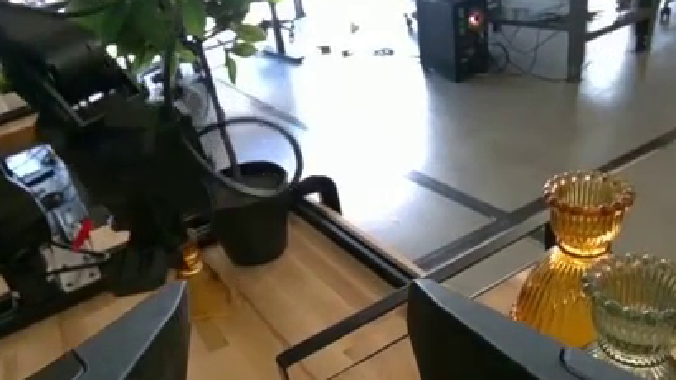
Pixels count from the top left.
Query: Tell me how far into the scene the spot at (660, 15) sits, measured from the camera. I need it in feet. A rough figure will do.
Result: 13
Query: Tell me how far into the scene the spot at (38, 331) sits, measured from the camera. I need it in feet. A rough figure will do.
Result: 2
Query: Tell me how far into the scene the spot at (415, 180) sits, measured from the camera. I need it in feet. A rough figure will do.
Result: 8
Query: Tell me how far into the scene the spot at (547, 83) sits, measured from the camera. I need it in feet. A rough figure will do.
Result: 11
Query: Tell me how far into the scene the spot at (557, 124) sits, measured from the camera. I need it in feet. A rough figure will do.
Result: 9
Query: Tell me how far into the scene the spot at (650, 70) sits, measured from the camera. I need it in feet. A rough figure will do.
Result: 11
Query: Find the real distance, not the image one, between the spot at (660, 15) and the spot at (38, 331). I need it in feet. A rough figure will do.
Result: 14
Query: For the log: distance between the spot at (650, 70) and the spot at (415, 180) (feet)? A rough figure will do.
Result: 5
